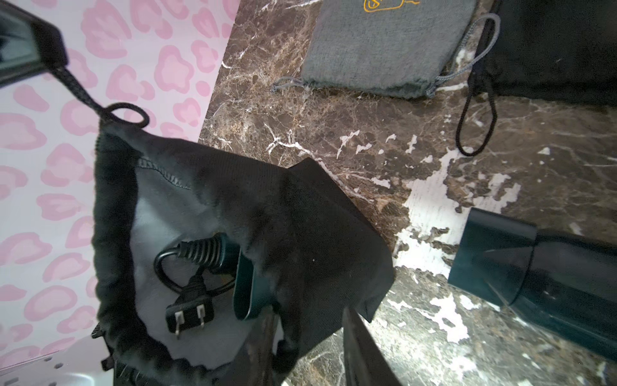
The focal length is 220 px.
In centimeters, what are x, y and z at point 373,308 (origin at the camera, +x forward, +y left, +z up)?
(22.4, -7.0, -11.1)

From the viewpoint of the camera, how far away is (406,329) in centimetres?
22.3

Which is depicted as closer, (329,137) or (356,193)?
(356,193)

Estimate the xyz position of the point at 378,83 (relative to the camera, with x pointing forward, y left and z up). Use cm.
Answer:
(25.7, -8.6, 12.2)

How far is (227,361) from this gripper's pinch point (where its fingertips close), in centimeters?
6.6

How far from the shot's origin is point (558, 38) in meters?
0.18

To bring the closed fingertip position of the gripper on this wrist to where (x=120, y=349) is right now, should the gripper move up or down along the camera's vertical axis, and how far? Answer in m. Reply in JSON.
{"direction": "down", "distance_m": 0.031}

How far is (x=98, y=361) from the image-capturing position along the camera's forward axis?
0.827 feet

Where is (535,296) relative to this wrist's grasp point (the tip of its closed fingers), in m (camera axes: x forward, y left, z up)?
(0.043, -0.146, -0.010)

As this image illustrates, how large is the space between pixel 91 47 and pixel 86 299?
49.3 centimetres

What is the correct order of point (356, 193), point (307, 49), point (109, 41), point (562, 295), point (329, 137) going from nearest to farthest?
point (562, 295)
point (356, 193)
point (329, 137)
point (307, 49)
point (109, 41)

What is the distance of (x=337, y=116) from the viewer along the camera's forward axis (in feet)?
0.98

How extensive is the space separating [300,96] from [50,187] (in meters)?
0.48

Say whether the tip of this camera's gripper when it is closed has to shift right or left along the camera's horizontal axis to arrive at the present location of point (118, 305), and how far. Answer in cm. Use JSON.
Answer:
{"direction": "left", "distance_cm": 11.1}

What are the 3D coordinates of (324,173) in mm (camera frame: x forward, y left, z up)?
(288, -24, 25)

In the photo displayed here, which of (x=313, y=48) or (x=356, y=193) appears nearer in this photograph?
(x=356, y=193)

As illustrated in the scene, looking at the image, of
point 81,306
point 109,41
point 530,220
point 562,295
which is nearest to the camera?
point 562,295

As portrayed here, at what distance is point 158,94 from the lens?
1.559ft

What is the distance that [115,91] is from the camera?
1.387 feet

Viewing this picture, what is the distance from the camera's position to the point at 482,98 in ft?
0.70

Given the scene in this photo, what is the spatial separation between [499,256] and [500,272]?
0.01 meters

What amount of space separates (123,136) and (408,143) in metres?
0.25

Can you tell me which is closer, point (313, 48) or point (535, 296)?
point (535, 296)

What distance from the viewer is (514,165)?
194 mm

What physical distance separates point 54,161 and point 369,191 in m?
0.55

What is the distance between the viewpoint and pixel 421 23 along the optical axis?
25.2cm

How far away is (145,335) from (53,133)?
0.47 metres
